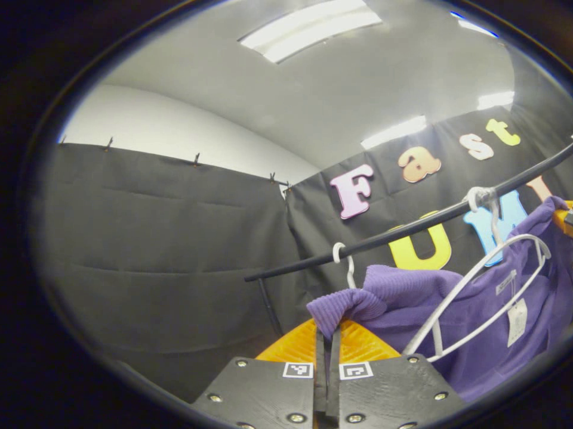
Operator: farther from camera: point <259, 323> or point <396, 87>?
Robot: point <396, 87>
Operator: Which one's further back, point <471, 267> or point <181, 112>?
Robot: point <181, 112>
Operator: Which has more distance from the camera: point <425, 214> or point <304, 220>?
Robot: point <304, 220>
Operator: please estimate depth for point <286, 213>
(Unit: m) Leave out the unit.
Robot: 1.318
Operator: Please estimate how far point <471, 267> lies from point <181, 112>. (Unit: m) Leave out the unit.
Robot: 2.234
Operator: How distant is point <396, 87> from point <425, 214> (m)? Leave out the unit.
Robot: 2.000
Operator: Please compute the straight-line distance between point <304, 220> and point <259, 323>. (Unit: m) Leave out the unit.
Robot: 0.728
